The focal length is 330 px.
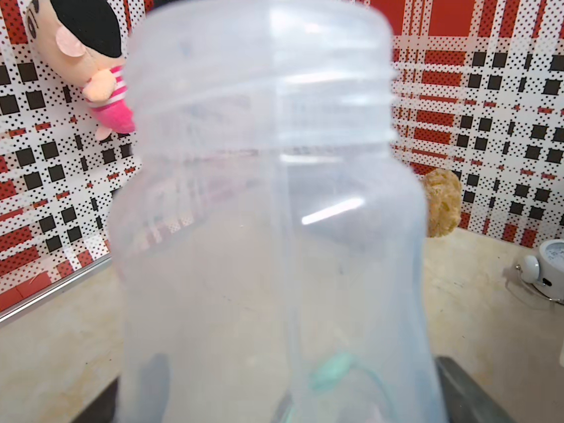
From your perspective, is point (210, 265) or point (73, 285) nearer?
point (210, 265)

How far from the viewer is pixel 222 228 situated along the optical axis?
0.212 feet

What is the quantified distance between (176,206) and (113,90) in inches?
16.21

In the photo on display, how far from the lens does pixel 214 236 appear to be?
0.07m

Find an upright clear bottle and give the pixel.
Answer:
(267, 201)

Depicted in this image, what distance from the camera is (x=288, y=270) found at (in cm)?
6.5

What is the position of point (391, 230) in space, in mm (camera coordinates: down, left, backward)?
(4, -23, -69)

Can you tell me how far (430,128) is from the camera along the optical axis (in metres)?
0.64

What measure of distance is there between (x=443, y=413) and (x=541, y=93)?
609 mm

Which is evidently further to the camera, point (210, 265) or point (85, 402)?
point (85, 402)

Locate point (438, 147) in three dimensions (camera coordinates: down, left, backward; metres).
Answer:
(-0.120, -0.309, -0.645)

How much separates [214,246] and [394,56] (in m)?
0.67

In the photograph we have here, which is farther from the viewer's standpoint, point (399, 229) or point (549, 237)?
point (549, 237)

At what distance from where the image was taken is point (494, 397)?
0.34m

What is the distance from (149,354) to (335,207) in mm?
45

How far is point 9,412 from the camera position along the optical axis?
1.150ft

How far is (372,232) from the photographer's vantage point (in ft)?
0.22

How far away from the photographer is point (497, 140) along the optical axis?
0.57m
